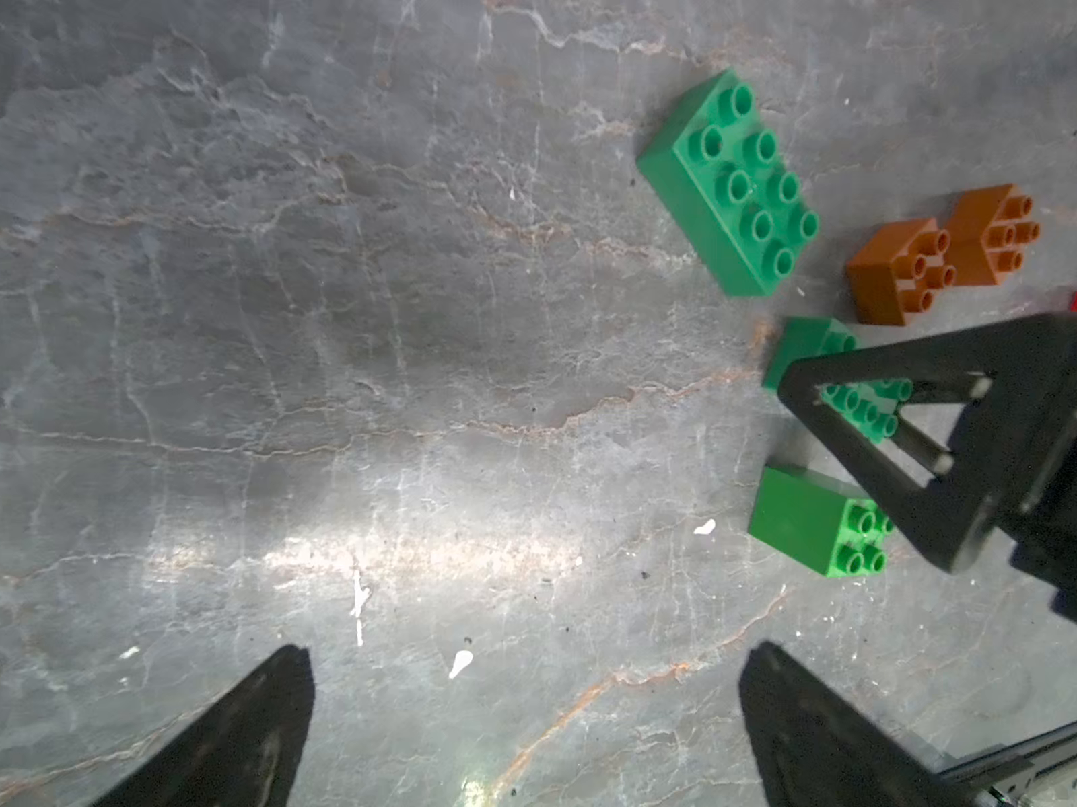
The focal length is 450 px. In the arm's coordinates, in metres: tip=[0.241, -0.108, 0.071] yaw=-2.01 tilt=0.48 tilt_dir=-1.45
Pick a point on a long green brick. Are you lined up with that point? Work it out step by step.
Long green brick: at (729, 185)
Going straight down, the gripper lands at: (446, 527)
Offset right in the image ≈ 0.088 m
Offset up in the image ≈ 0.102 m
Image right, in the arm's axes = (cos(yaw), sin(yaw)) = (cos(-2.01), sin(-2.01)) = (-0.425, -0.905)
Image up, in the arm's axes = (-sin(yaw), cos(yaw)) = (0.905, -0.425)
Move = offset right · image right + offset up · image up = 0.088 · (-0.425, -0.905) + 0.102 · (0.905, -0.425) = (0.055, -0.123) m
New position = tip + move = (0.241, -0.108) + (0.055, -0.123) = (0.296, -0.231) m
Distance to move = √(0.055² + (-0.123)²) = 0.135 m
Lined up (within 0.02 m)? 0.135 ≥ 0.02, so no
